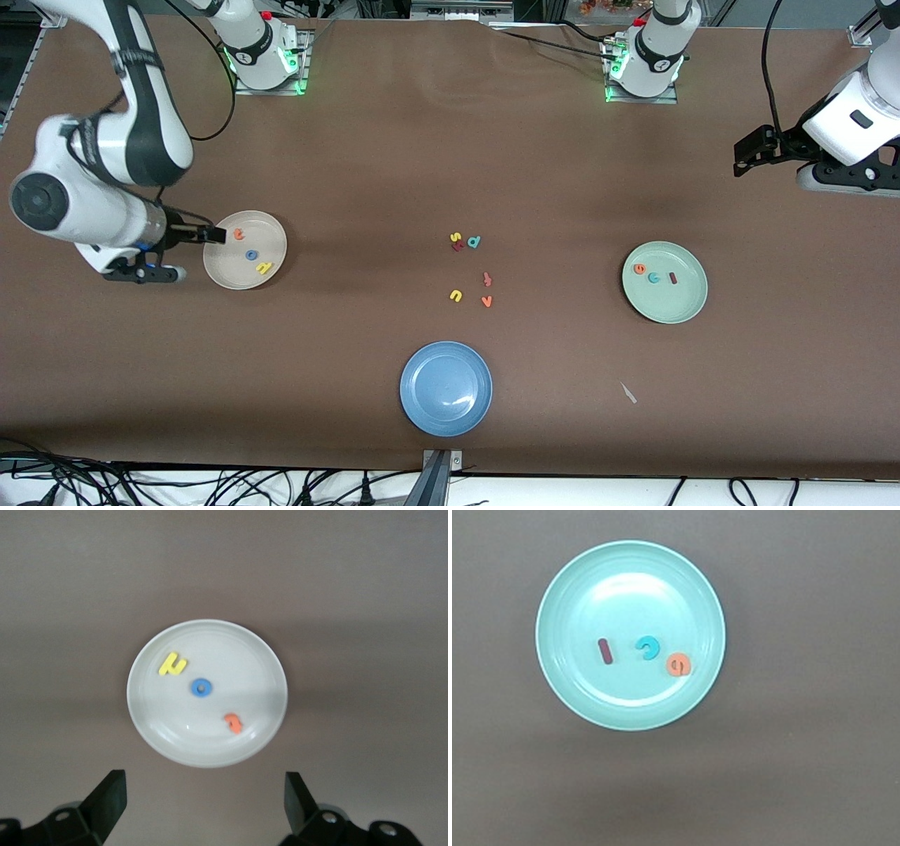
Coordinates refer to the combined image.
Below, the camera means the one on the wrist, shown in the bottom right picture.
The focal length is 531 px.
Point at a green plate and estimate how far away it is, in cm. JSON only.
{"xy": [612, 585], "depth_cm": 55.9}
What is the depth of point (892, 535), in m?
0.55
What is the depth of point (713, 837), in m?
0.61
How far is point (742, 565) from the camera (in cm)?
56.1
